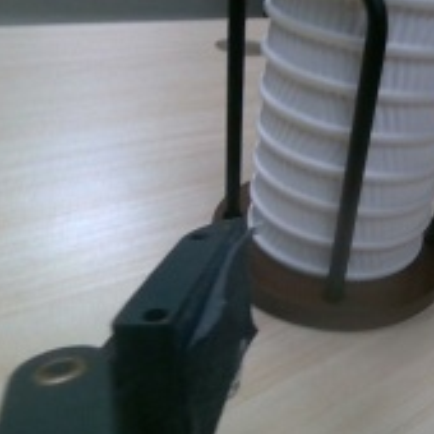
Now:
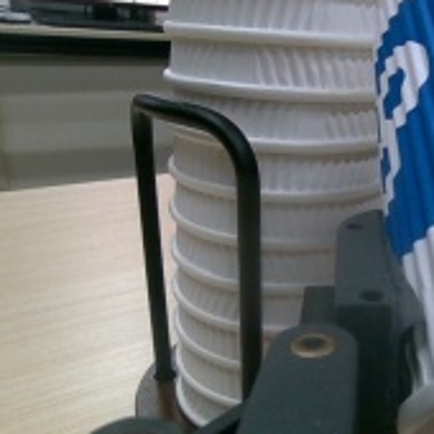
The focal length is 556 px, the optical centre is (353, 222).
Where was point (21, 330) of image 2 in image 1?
[72, 169]
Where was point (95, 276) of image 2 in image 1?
[129, 122]
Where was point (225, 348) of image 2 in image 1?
[317, 191]
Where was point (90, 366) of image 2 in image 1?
[152, 205]
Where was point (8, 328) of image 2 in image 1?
[59, 166]
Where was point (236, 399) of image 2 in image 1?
[321, 237]
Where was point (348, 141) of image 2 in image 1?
out of view
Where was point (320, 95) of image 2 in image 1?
out of view
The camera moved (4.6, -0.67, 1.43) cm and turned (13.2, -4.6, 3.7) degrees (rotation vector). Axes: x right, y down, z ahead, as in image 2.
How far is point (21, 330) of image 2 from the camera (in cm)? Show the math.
Same point in image 1: (72, 169)
Lens distortion: small
Without the rotation = (72, 169) rotated by (-13.2, 4.6, -3.7) degrees = (125, 314)
Shift in x = 125 − 21 = 104 px
Pixels from centre = 125 − 353 = -228 px
Depth = (focal length × move right − pixels from centre × move ahead) ÷ shift = (556 × 4.6 − (-228) × 1.43) ÷ 104 = (2557.6 − (-326.04)) ÷ 104 = 2883.64 ÷ 104 = 27.7 cm
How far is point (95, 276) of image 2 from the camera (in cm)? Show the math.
Same point in image 1: (129, 122)
Lens distortion: small
Without the rotation = (129, 122) rotated by (-13.2, 4.6, -3.7) degrees = (180, 265)
Shift in x = 180 − 95 = 85 px
Pixels from centre = 180 − 353 = -173 px
Depth = (focal length × move right − pixels from centre × move ahead) ÷ shift = (556 × 4.6 − (-173) × 1.43) ÷ 85 = (2557.6 − (-247.39)) ÷ 85 = 2804.99 ÷ 85 = 33.0 cm
